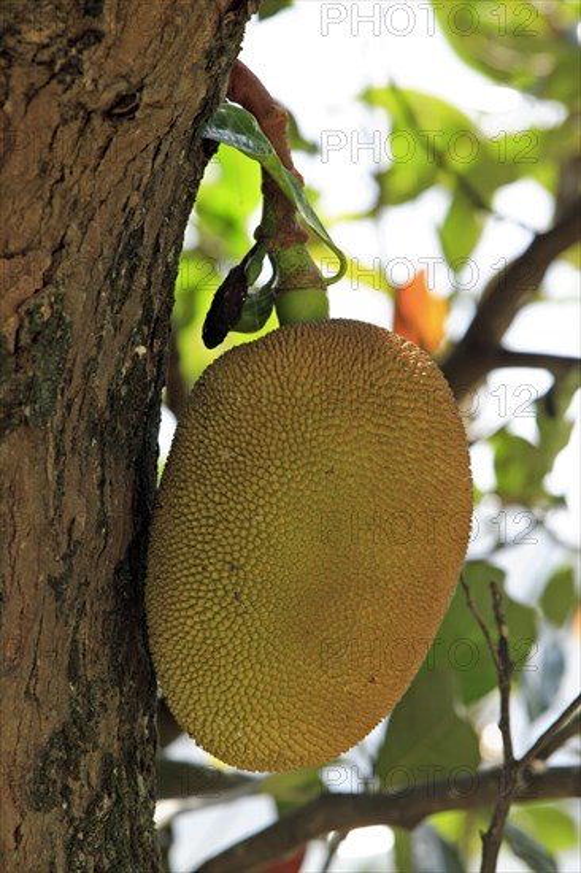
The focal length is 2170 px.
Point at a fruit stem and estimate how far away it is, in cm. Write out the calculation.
Pixel: (281, 210)
Opposite edges: (240, 61), (307, 321)
Apparent size = √((307 − 240)² + (321 − 61)²) = 268 px
Real size ≈ 23.6 cm
Distance from the camera = focal length × real size / apparent size = 2170 × 23.6 / 268 = 191.1 cm
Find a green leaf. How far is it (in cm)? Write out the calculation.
Pixel: (269, 159)
Opposite edges: (218, 107), (346, 267)
Apparent size = √((346 − 218)² + (267 − 107)²) = 205 px
Real size ≈ 16.1 cm
Distance from the camera = focal length × real size / apparent size = 2170 × 16.1 / 205 = 170.4 cm
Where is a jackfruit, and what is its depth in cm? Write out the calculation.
Pixel: (305, 542)
Opposite edges: (248, 767), (359, 323)
Apparent size = √((359 − 248)² + (767 − 323)²) = 458 px
Real size ≈ 36.5 cm
Distance from the camera = focal length × real size / apparent size = 2170 × 36.5 / 458 = 172.9 cm
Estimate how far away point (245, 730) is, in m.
1.741
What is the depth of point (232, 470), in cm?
173.4
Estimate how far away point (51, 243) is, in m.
1.541
